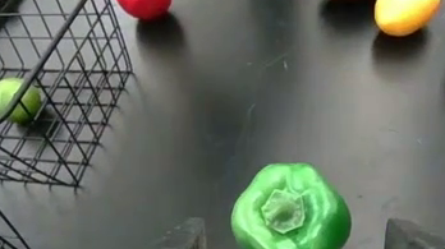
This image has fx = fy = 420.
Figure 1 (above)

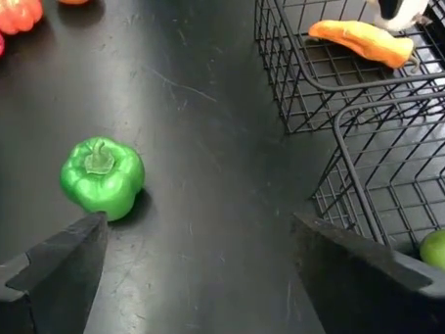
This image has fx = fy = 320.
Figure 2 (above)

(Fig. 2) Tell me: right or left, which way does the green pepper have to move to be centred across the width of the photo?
right
